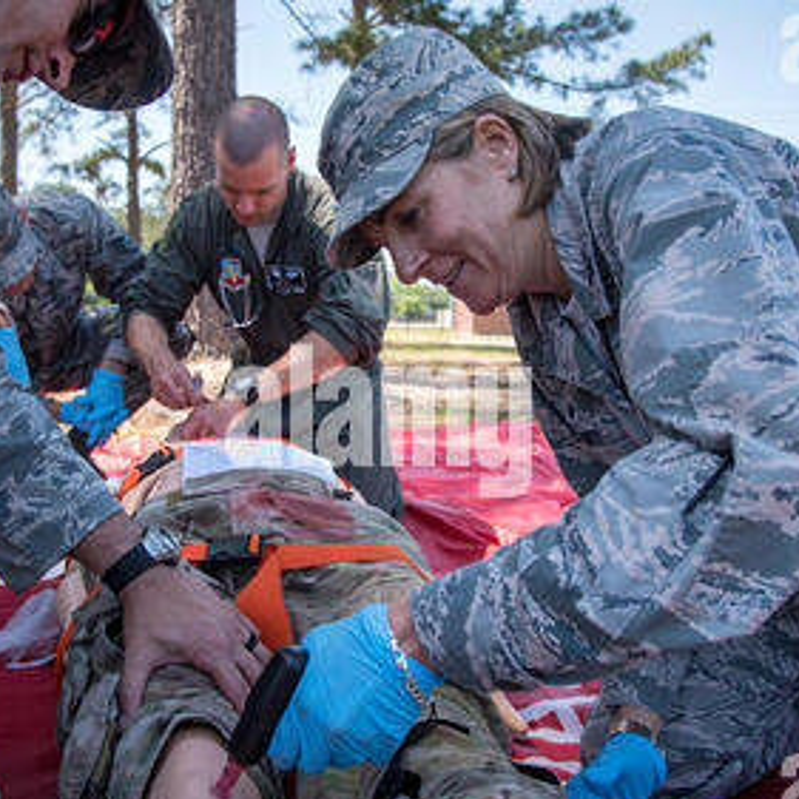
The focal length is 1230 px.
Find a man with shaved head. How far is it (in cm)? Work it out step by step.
Location: (271, 308)
Edges: (220, 118), (390, 513)
Span in pixels = √((390 − 220)² + (513 − 118)²) = 430 px
True span ≈ 70.9 cm
Distance = focal length × true span / span in pixels = 1230 × 70.9 / 430 = 202.8 cm
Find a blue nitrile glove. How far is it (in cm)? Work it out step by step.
Location: (348, 698)
Edges: (305, 771), (385, 604)
Span in pixels = √((385 − 305)² + (771 − 604)²) = 185 px
True span ≈ 13.5 cm
Distance = focal length × true span / span in pixels = 1230 × 13.5 / 185 = 89.8 cm
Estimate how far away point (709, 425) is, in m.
0.80
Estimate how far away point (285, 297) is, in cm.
206.0
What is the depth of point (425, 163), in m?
0.99
